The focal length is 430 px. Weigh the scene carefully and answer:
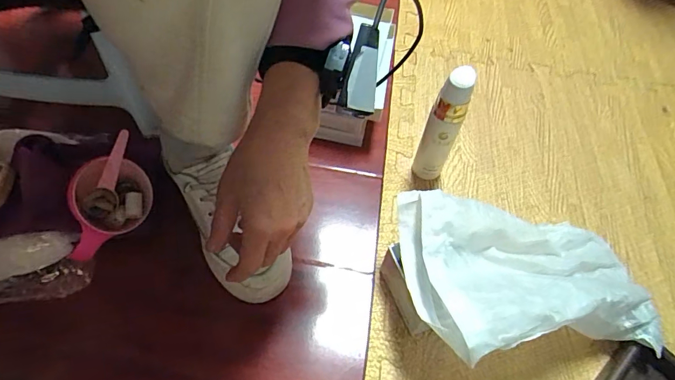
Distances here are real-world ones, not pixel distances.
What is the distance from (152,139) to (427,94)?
1.372ft

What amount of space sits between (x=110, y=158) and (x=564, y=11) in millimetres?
799

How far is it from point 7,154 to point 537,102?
0.751 m

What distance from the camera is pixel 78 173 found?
0.464 metres

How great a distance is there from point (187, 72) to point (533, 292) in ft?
1.169

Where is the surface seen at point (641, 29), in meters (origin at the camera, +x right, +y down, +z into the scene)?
(0.576, -0.303, 0.818)

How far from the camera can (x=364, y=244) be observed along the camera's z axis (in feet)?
1.841

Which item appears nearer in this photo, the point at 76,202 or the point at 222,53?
the point at 222,53

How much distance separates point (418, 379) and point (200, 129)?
32.7 centimetres

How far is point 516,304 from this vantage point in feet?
1.267

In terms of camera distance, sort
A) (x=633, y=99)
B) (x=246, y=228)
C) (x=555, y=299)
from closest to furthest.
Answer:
1. (x=246, y=228)
2. (x=555, y=299)
3. (x=633, y=99)

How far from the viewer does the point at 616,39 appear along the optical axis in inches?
31.60

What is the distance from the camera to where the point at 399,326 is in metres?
0.477

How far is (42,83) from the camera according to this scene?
551 mm

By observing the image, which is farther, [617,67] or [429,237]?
[617,67]

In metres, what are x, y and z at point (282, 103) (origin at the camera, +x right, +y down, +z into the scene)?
(-0.042, -0.067, 0.335)

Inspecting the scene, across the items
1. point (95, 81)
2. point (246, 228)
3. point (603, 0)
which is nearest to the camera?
point (246, 228)

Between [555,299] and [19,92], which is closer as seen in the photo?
[555,299]

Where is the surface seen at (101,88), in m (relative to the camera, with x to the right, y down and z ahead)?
(-0.303, -0.130, 0.553)

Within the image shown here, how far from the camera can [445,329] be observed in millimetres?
393

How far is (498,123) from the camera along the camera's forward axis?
25.75 inches

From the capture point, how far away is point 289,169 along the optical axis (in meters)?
0.349

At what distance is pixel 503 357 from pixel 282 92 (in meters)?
0.371
